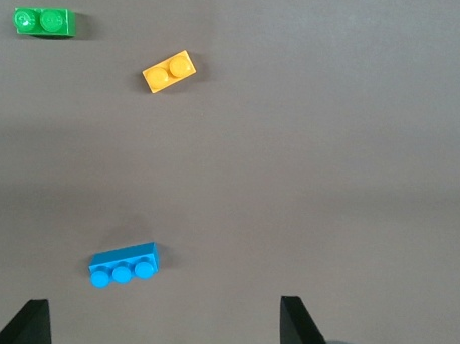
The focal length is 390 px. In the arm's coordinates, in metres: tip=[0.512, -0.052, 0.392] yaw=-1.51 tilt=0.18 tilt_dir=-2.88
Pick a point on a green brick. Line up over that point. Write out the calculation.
Green brick: pixel (45, 22)
Going straight down, the gripper lands at: (173, 129)
Error right in the image ≈ -0.147 m
Error up in the image ≈ 0.143 m
Image right, in the arm's axes = (cos(yaw), sin(yaw)) = (cos(-1.51), sin(-1.51)) = (0.061, -0.998)
Image up, in the arm's axes = (-sin(yaw), cos(yaw)) = (0.998, 0.061)
Move = error right · image right + error up · image up = -0.147 · (0.061, -0.998) + 0.143 · (0.998, 0.061) = (0.134, 0.155) m
Target = tip + move = (0.512, -0.052) + (0.134, 0.155) = (0.646, 0.103) m
Distance to move = √(0.134² + 0.155²) = 0.205 m
Lined up already (within 0.02 m)? 0.205 ≥ 0.02, so no
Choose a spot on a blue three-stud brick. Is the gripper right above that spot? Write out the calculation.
Blue three-stud brick: pixel (124, 266)
Going straight down, the gripper lands at: (173, 129)
Error right in the image ≈ -0.075 m
Error up in the image ≈ -0.183 m
Image right, in the arm's axes = (cos(yaw), sin(yaw)) = (cos(-1.51), sin(-1.51)) = (0.061, -0.998)
Image up, in the arm's axes = (-sin(yaw), cos(yaw)) = (0.998, 0.061)
Move = error right · image right + error up · image up = -0.075 · (0.061, -0.998) + (-0.183) · (0.998, 0.061) = (-0.187, 0.064) m
Target = tip + move = (0.512, -0.052) + (-0.187, 0.064) = (0.325, 0.012) m
Distance to move = √((-0.187)² + 0.064²) = 0.198 m
Lined up (within 0.02 m)? 0.198 ≥ 0.02, so no
